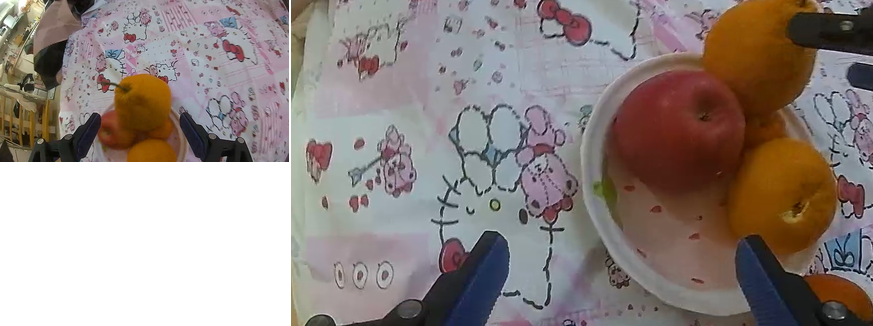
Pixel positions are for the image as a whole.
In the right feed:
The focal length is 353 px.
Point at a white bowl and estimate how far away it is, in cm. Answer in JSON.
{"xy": [600, 179], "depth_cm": 22.5}
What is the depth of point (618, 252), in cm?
20.3
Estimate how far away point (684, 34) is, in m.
0.309
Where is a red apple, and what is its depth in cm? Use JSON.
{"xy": [680, 134], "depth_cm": 19.9}
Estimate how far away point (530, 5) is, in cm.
28.2
